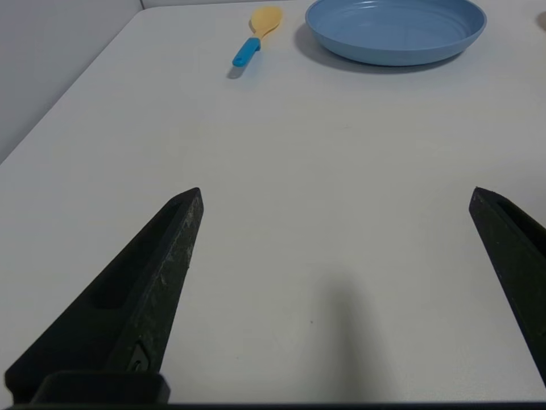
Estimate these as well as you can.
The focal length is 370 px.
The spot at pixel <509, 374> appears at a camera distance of 0.154 m.
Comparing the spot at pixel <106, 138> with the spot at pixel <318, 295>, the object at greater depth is the spot at pixel <106, 138>.
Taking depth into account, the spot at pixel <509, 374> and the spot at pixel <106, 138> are 0.326 m apart.
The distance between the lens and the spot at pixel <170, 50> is 0.440 m.
